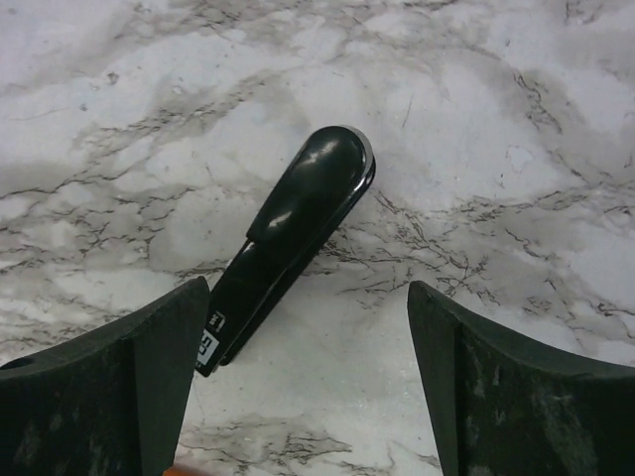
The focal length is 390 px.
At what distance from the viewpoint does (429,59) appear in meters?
0.222

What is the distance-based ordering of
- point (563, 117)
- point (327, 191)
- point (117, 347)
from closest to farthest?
point (117, 347) < point (327, 191) < point (563, 117)

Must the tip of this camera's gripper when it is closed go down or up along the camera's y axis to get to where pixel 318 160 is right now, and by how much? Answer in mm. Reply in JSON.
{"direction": "up", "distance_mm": 53}

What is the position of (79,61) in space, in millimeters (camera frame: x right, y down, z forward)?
(-146, -109, 233)

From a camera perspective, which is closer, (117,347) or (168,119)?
(117,347)

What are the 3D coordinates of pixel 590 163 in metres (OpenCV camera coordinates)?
(0.154, -0.044, 0.219)

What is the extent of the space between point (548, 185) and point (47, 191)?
0.981 ft

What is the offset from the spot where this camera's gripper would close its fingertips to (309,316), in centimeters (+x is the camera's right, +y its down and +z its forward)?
(-0.1, 2.6, 8.2)

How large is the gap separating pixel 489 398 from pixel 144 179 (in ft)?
0.724

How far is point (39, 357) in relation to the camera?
80mm

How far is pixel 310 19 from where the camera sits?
0.224m

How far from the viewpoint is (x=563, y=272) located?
0.222 m

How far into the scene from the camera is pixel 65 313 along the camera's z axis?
239 millimetres

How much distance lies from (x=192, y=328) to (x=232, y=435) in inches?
5.34

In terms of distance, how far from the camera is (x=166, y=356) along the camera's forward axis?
0.365ft

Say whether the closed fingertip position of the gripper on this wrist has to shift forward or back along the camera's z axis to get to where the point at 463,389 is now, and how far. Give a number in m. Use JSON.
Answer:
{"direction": "back", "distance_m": 0.058}

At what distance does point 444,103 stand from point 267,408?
208 millimetres

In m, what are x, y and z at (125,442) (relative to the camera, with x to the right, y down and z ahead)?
(-0.045, 0.046, 0.088)

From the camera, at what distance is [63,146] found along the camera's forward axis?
235 millimetres

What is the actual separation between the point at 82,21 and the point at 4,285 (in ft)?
0.557

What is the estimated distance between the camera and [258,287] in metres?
0.184

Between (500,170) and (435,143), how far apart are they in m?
0.040

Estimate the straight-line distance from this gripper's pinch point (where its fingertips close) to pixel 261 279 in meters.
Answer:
0.040

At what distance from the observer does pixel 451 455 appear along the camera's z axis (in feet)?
0.328

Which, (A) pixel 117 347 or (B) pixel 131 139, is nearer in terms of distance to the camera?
(A) pixel 117 347

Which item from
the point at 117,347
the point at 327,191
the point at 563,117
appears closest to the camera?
the point at 117,347

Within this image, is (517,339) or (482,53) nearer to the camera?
(517,339)
